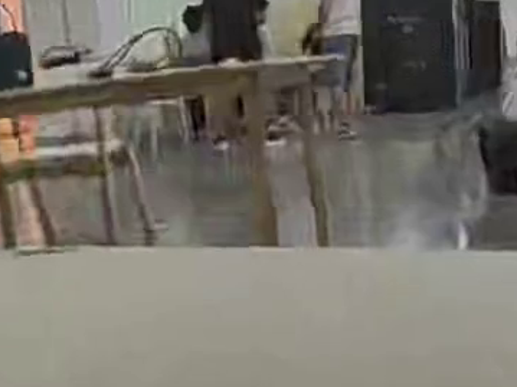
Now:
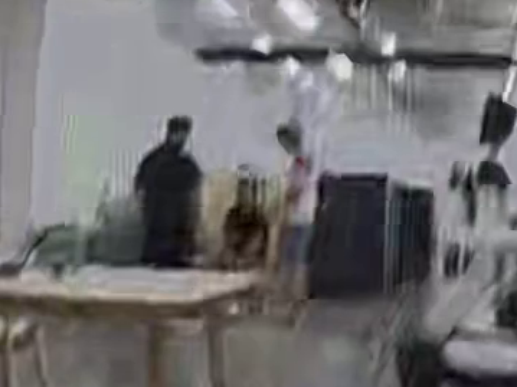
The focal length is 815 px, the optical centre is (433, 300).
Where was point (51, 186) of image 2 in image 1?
[118, 32]
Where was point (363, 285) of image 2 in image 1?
[438, 101]
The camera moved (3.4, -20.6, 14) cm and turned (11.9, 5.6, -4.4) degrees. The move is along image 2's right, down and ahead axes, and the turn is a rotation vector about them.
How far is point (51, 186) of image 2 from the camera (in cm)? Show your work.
Same point in image 1: (118, 32)
Lens distortion: too large to triangulate
Estimated depth ≈ 679.6 cm
